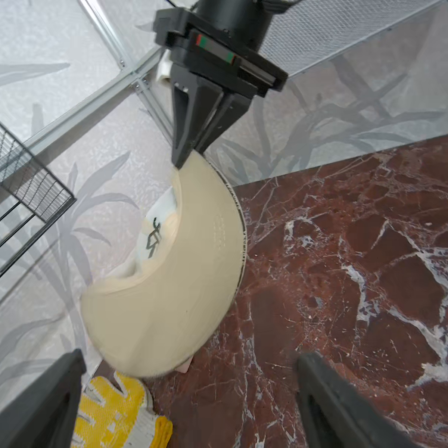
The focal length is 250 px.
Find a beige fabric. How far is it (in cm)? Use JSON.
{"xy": [153, 314], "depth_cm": 19.7}
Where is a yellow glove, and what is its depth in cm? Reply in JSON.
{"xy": [118, 422], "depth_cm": 39.2}
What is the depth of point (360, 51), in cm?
46.8
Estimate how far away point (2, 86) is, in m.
0.500
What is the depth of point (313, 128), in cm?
59.4
